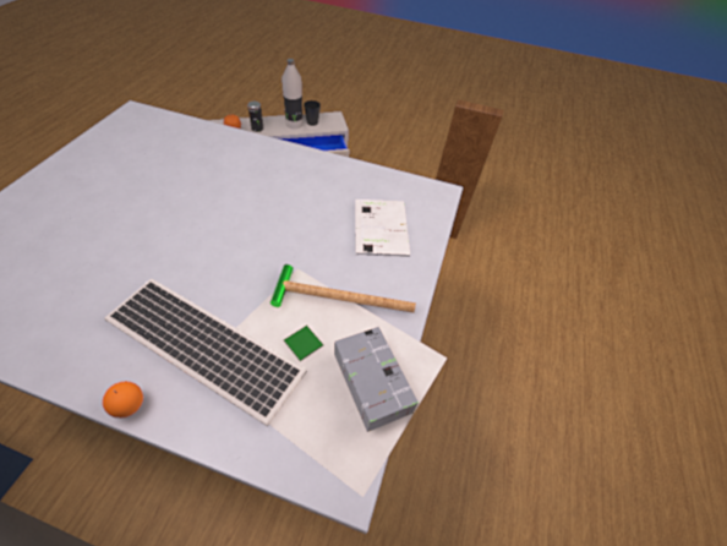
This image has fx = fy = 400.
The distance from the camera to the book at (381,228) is 1.083 meters.
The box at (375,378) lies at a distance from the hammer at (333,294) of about 0.237 meters.
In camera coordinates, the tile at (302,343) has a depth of 0.848 meters.
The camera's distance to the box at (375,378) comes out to 0.759 meters.
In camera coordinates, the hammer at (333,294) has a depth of 0.917 meters.
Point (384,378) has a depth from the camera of 0.761 meters.
